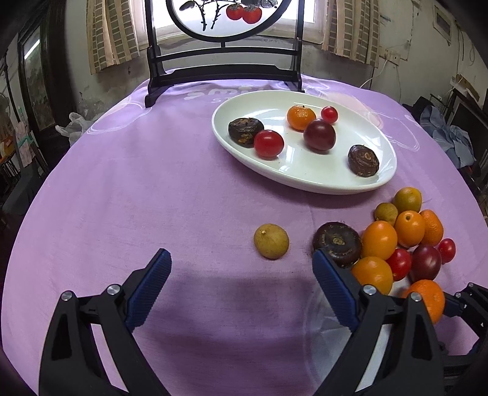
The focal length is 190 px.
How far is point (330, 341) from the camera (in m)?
0.095
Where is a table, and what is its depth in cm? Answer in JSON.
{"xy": [152, 182], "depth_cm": 18.9}
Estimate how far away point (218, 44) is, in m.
0.735
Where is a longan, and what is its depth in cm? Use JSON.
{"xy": [271, 241], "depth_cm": 13.0}
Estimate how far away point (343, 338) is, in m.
0.095
